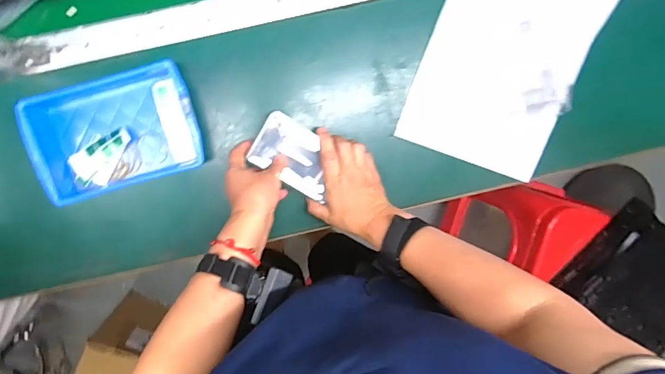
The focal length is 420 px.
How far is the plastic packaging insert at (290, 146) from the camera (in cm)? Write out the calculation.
Edges: (246, 154), (324, 198)
Real size ≈ 12.2 cm
Size in the image = sqrt((324 - 246)^2 + (198 - 154)^2) = 90 px
Distance = focal length * real size / size in the image = 420 * 12.2 / 90 = 56.9 cm
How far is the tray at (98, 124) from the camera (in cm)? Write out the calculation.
Edges: (27, 156), (193, 107)
Real size ≈ 22.9 cm
Size in the image = sqrt((193 - 27)^2 + (156 - 107)^2) = 173 px
Distance = focal length * real size / size in the image = 420 * 22.9 / 173 = 55.6 cm
